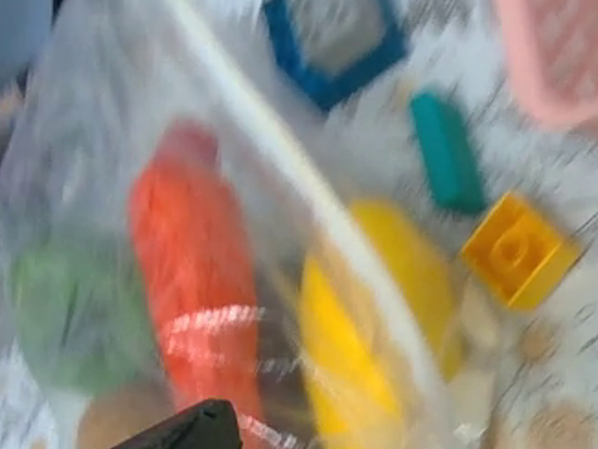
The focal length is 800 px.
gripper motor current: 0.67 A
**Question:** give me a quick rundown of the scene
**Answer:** A clear plastic bag holding orange, yellow, green and brown items takes up most of the view, resting on a pale mottled surface. To the right are a teal block and a yellow toy brick, with a blue-edged piece at the top and part of a pink basket in the top right corner. The image is fairly blurry.

**Question:** Find the depth of the point seen at column 363, row 354. Reply in plain English.
**Answer:** 9.3 in or so.

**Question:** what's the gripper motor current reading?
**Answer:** 0.67 A

**Question:** For this image, is pixel column 383, row 69 less than 32 in away from the camera?
**Answer:** Yes.

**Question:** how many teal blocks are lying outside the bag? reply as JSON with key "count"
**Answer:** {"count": 1}

**Question:** The orange carrot seen at column 199, row 275 — depth? Reply in plain English.
**Answer:** It's roughly 10.5 in from the lens.

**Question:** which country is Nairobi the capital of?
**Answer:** Kenya

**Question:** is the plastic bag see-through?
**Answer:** Yes, it's clear plastic.

